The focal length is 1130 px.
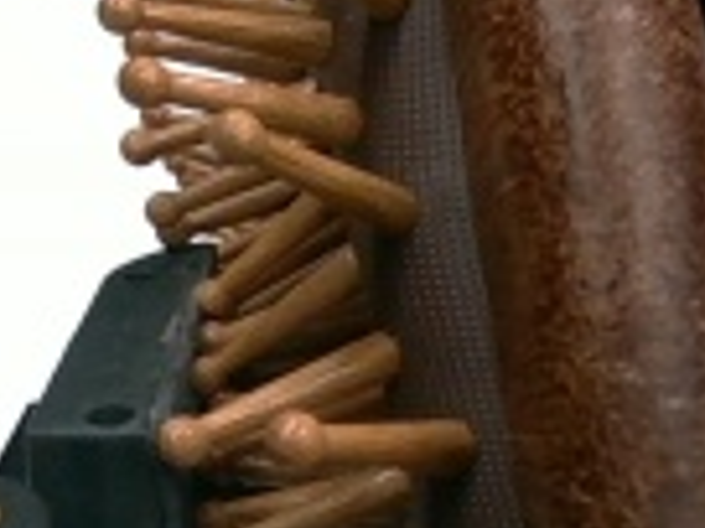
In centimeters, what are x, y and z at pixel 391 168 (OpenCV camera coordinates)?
(0.3, -0.7, 9.0)

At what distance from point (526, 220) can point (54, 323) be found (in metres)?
0.354

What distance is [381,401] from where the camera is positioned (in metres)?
0.088

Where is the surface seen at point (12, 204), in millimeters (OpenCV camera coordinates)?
(-135, -23, 450)

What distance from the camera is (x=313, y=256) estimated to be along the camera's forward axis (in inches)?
3.90

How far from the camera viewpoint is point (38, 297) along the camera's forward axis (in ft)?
1.347

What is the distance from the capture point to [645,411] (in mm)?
65

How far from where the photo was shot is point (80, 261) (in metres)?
0.430

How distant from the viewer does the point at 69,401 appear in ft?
0.282

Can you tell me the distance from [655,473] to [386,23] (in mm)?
45

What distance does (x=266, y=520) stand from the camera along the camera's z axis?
0.086m

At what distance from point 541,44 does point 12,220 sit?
1.308ft

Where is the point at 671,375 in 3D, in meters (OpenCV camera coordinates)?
(0.018, 0.007, 0.065)

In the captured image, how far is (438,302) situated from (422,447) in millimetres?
11

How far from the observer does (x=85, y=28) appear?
1.833 feet

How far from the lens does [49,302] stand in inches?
16.13
